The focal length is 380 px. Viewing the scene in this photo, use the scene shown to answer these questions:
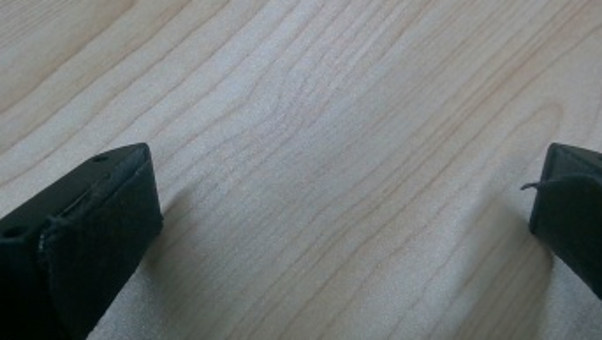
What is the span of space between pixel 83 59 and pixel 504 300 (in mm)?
136

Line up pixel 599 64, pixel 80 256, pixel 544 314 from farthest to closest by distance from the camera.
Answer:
pixel 599 64, pixel 544 314, pixel 80 256

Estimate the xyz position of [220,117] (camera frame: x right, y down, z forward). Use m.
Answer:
(-0.023, -0.015, 0.111)

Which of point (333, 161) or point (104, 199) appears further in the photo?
point (333, 161)

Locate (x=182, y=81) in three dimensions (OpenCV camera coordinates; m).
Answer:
(-0.035, -0.026, 0.115)

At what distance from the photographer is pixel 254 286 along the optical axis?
0.094 metres

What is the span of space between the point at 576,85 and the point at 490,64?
0.026m

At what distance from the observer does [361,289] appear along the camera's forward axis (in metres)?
0.093

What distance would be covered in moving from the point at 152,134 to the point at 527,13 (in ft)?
0.407

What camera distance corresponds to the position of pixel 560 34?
11.8 centimetres

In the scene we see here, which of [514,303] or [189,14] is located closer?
[514,303]

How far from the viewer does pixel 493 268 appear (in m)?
0.094

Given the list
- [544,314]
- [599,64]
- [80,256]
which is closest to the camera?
[80,256]

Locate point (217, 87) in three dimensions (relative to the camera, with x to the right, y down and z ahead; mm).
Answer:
(-25, -25, 114)

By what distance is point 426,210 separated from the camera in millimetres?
99

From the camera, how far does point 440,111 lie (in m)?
0.109

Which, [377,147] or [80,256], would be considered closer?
[80,256]

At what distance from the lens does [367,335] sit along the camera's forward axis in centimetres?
8.9

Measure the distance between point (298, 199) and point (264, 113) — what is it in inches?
1.08

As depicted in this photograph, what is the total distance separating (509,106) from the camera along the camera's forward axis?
10.9cm

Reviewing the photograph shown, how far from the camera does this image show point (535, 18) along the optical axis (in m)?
0.120

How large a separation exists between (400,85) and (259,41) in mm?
46
